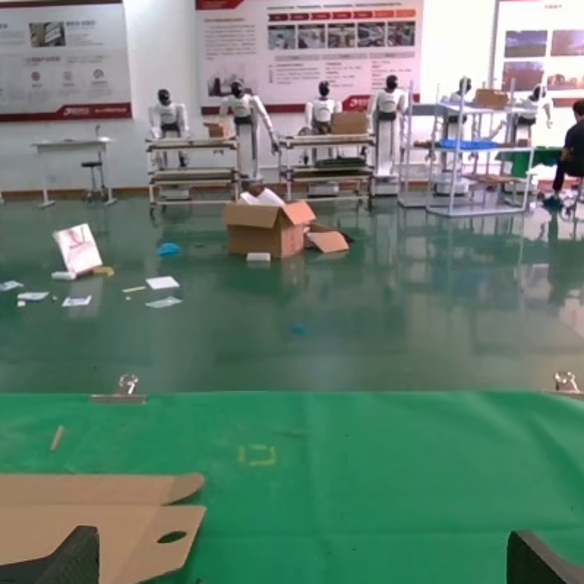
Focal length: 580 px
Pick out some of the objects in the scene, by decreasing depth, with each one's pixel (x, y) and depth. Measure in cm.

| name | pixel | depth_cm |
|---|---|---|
| white small desk | [98, 145] | 706.0 |
| white humanoid robot | [167, 119] | 700.0 |
| white humanoid robot | [248, 111] | 695.7 |
| white humanoid robot | [319, 111] | 690.1 |
| white humanoid robot | [387, 109] | 679.6 |
| white humanoid robot | [527, 110] | 642.7 |
| open brown cardboard box | [278, 231] | 437.7 |
| metal binder clip | [126, 387] | 79.8 |

